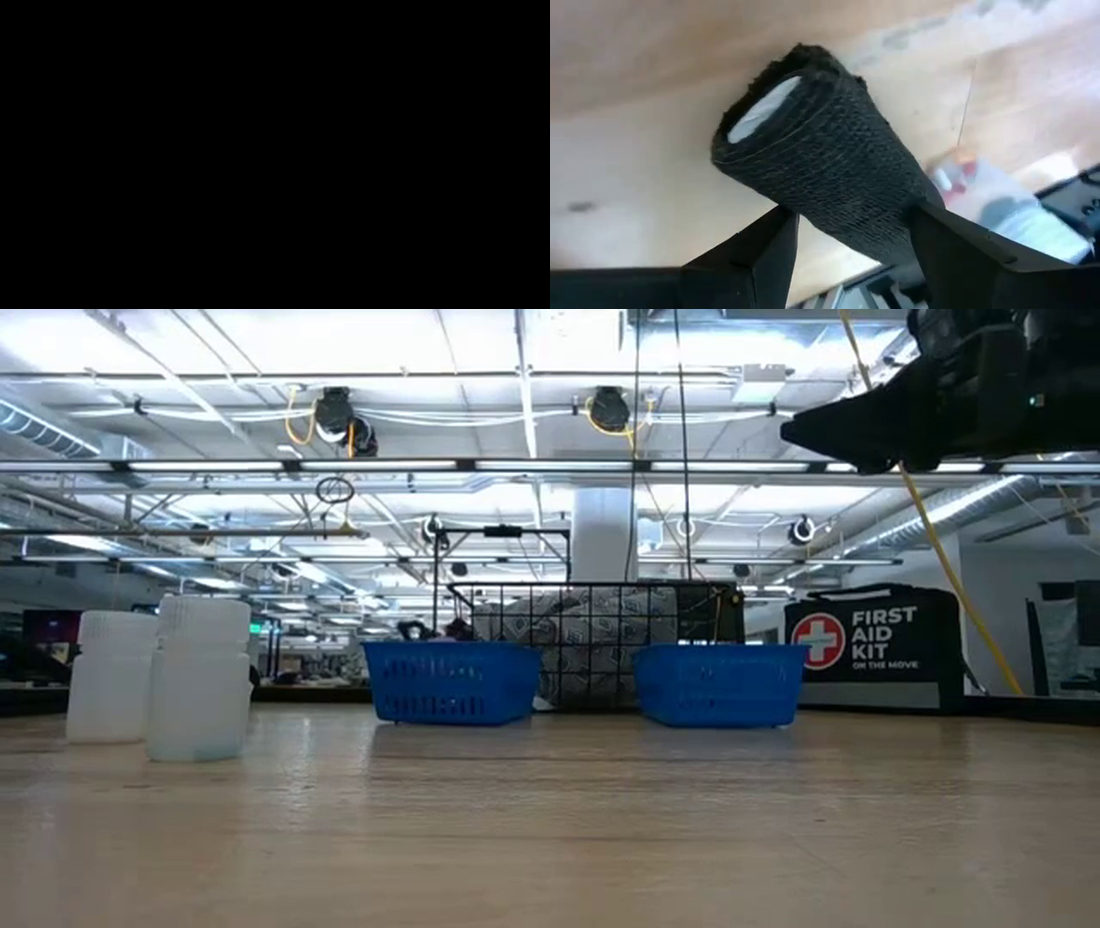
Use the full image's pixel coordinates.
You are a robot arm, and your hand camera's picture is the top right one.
**is the gripper right of the black roll at pixel (825,163)**
yes

**Vertical misalignment, gripper frame, to the black roll at pixel (825,163): how much and which way, in cm? Roughly is fine. Use a full sentence.**
For the arm to point straight at the black roll at pixel (825,163), its up/down shift in the gripper's own frame is 3cm up.

